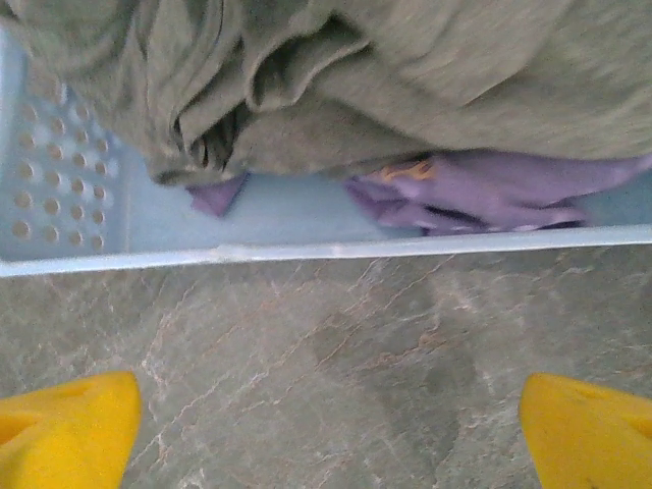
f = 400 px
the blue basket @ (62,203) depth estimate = 21 centimetres.
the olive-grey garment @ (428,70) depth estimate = 11 centimetres.
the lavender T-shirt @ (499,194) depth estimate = 14 centimetres.
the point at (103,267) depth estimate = 16 centimetres.
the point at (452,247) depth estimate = 14 centimetres.
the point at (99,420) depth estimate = 8 centimetres.
